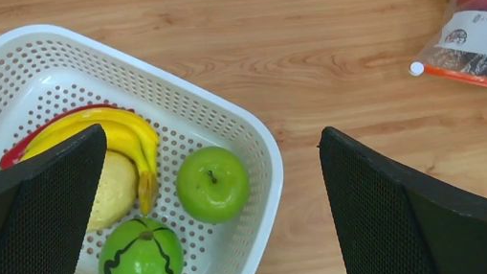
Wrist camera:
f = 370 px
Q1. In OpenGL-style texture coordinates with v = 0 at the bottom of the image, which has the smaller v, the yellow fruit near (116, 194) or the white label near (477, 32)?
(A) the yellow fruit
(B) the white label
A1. (A)

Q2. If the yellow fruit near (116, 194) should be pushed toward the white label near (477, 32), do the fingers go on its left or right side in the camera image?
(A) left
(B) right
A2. (A)

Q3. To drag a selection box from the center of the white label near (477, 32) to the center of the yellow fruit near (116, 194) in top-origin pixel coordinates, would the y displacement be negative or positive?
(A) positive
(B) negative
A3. (A)

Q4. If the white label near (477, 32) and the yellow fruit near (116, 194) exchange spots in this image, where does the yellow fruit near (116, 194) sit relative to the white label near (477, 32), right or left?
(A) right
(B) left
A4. (A)

